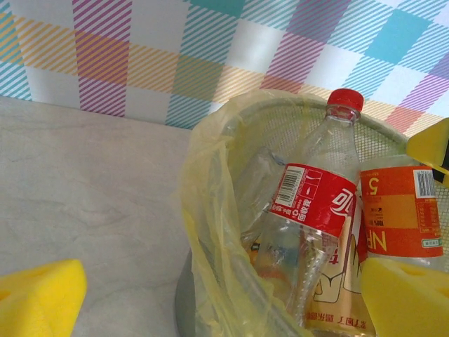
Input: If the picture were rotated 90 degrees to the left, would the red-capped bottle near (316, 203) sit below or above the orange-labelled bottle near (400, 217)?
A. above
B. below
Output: B.
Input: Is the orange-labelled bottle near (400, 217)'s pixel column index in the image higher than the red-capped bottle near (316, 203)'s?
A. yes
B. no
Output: A.
